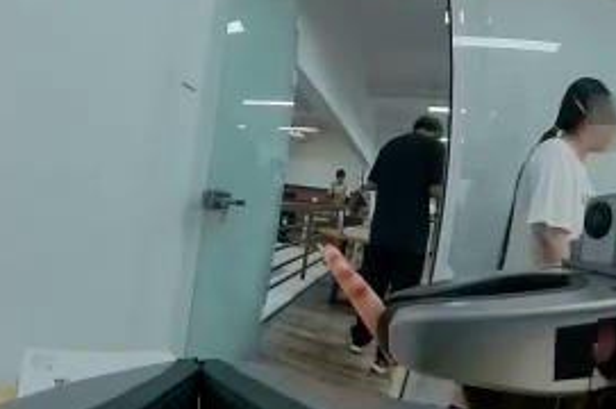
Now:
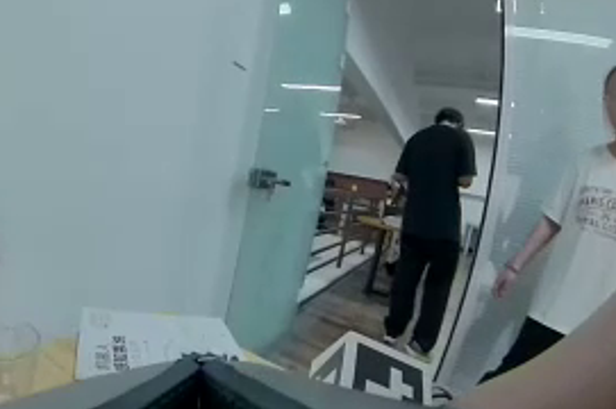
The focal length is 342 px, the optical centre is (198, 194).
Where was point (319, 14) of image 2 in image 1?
[269, 32]
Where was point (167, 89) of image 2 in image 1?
[112, 114]
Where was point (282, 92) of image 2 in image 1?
[243, 109]
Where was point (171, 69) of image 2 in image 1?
[116, 93]
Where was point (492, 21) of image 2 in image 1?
[440, 32]
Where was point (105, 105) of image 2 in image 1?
[47, 133]
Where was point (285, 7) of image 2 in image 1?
[235, 26]
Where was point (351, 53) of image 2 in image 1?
[303, 68]
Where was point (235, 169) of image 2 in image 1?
[187, 191]
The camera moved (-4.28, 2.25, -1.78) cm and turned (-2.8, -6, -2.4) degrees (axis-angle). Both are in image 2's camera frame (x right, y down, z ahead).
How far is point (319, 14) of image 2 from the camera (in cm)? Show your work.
Match in image 1: (269, 32)
Lens distortion: too large to triangulate
Depth ≈ 146.7 cm
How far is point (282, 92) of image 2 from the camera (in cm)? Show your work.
Match in image 1: (243, 109)
Lens distortion: small
Corrected for the turn = (243, 109) rotated by (2.8, 6, 2.4) degrees = (285, 92)
Disparity in x = 285 - 282 = 3 px, too small to triangulate
Depth ≈ 129.9 cm
